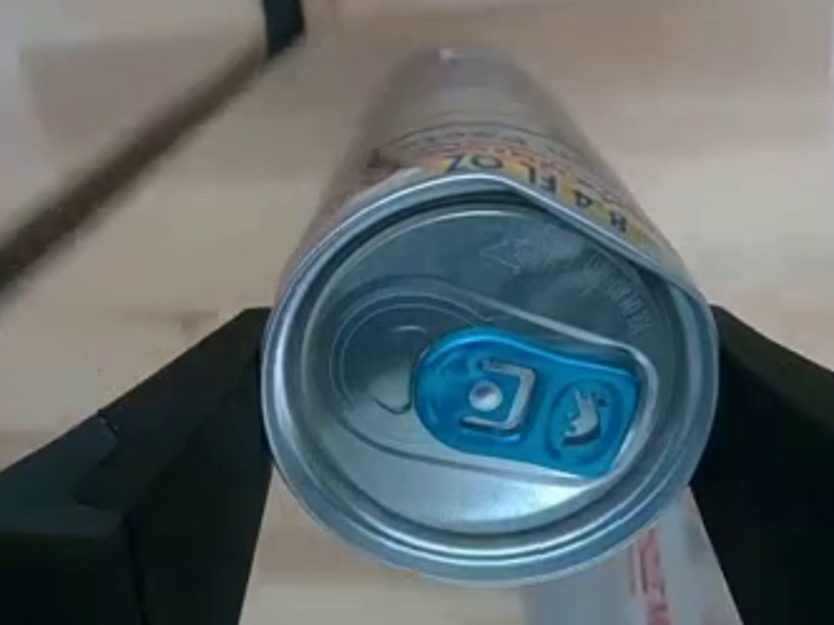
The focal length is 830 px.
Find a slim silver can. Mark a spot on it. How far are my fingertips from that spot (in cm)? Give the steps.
Where the fingertips would meet: at (496, 359), depth ≈ 10.9 cm
Slim silver can: at (488, 342), depth ≈ 9.0 cm
Ahead = object depth - fingertip depth = 9.0 - 10.9 = -1.9 cm
Right of the fingertips ≈ -0.3 cm
Down from the fingertips ≈ -0.5 cm
Total distance = √(ahead² + right² + down²) = √((-1.9)² + (-0.3)² + (-0.5)²) = 2.0 cm
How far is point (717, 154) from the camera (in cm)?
22.3
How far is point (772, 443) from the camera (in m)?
0.078
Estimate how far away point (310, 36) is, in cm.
22.4
